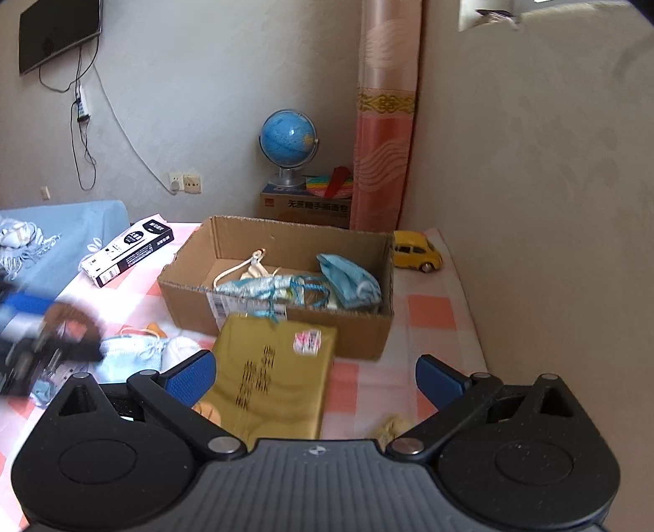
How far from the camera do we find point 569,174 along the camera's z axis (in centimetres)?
18.3

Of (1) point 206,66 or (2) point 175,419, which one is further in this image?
(1) point 206,66

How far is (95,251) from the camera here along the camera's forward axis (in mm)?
711

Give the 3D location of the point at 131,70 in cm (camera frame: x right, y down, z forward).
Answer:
(-85.0, -88.3, 96.9)

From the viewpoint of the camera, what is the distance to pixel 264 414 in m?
0.181

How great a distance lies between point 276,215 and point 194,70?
2.364 ft

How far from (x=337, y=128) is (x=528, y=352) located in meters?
1.114

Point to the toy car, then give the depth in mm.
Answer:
(416, 251), 408 mm

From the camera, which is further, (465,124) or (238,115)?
(238,115)

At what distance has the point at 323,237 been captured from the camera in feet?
1.204

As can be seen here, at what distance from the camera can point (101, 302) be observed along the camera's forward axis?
338mm

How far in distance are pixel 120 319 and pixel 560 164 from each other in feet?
1.591

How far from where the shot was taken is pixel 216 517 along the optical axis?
1.33 inches

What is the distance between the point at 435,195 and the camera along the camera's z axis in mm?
572

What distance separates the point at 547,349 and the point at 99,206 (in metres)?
1.048

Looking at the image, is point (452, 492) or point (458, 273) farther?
point (458, 273)

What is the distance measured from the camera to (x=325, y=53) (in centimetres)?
96.7

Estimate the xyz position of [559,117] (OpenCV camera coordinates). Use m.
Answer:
(0.196, -0.129, 0.186)
